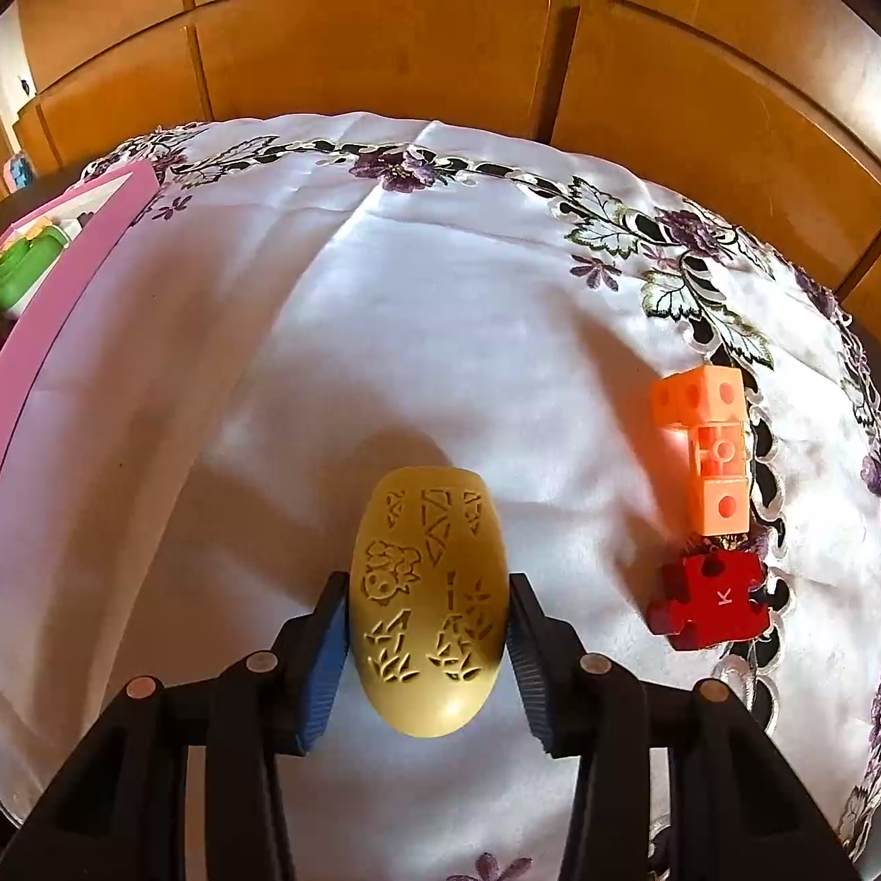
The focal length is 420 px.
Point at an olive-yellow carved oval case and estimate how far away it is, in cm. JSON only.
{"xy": [430, 570], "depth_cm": 10.2}
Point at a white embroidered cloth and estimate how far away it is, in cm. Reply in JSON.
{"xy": [325, 307], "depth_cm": 16.4}
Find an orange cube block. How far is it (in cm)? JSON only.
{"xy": [701, 396], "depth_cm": 12.0}
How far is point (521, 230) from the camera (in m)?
0.196
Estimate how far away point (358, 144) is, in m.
0.234
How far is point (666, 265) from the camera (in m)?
0.198
